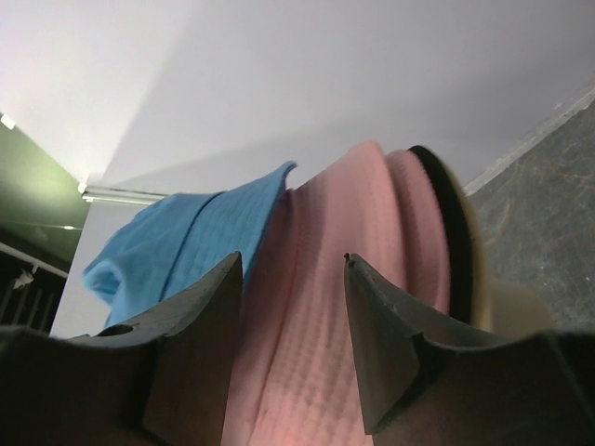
the thin black brim at [448, 232] side relative to gripper (left/right):
Right.
depth of the thin black brim at [448, 232]:
16.9 cm.
